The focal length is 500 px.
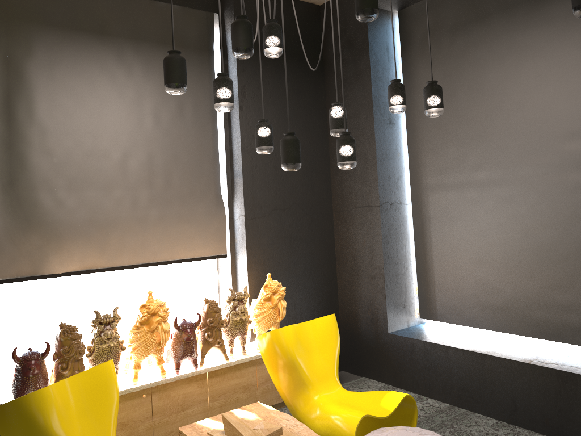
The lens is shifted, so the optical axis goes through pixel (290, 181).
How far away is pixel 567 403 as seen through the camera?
3464 mm

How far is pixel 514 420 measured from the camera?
3775 millimetres

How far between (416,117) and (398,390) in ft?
8.55

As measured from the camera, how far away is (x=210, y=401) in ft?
12.9

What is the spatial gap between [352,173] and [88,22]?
2798mm

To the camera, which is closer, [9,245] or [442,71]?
[9,245]

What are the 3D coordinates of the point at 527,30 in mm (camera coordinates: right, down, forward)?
(1932, -1233, 4093)

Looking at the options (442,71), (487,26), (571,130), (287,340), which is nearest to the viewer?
(287,340)

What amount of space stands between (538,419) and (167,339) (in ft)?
9.02

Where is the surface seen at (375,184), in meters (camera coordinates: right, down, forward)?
(0.83, 0.03, 4.88)

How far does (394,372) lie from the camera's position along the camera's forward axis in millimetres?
4715

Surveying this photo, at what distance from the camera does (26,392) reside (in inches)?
124

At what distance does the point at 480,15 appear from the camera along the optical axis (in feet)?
14.5

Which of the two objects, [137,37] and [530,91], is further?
[137,37]

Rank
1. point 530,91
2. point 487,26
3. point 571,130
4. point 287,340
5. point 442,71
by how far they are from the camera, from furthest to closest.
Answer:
point 442,71 > point 487,26 > point 530,91 > point 571,130 > point 287,340

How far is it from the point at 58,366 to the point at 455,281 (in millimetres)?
3365

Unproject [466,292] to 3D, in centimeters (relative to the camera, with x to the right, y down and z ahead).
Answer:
(161, 101, 458)

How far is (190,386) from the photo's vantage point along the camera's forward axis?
12.6 ft

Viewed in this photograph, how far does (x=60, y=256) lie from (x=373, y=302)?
2.86 metres

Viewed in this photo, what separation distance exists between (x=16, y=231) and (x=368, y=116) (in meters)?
3.23

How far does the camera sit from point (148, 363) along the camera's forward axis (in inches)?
157

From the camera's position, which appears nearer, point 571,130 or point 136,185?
point 571,130

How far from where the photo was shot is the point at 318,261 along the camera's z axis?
5.21 metres
